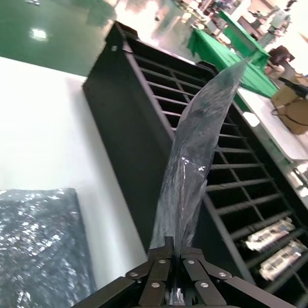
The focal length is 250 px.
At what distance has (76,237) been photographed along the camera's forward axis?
326mm

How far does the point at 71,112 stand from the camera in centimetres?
49.1

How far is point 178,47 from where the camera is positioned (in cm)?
387.5

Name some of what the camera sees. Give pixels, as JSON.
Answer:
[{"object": "packaging", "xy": [198, 138]}]

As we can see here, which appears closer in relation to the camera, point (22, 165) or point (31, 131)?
point (22, 165)

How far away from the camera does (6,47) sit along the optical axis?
5.973ft

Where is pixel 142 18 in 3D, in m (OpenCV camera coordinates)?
(-0.174, -1.998, 3.703)

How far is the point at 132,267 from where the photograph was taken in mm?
370

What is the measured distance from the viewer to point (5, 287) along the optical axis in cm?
25.9

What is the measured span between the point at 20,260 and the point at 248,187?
1.290ft

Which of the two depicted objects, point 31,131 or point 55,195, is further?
point 31,131

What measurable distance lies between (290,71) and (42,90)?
610.6 cm

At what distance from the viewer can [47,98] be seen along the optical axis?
47.5 cm

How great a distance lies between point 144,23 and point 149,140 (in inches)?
145.48

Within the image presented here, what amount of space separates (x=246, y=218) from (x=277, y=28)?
5.179 m

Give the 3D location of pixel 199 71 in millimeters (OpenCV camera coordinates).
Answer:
(119, -212, 647)

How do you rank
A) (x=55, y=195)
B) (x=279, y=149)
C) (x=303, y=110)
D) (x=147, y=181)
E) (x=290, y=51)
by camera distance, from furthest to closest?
(x=290, y=51) > (x=303, y=110) > (x=279, y=149) > (x=147, y=181) > (x=55, y=195)

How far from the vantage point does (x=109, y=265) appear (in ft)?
1.152
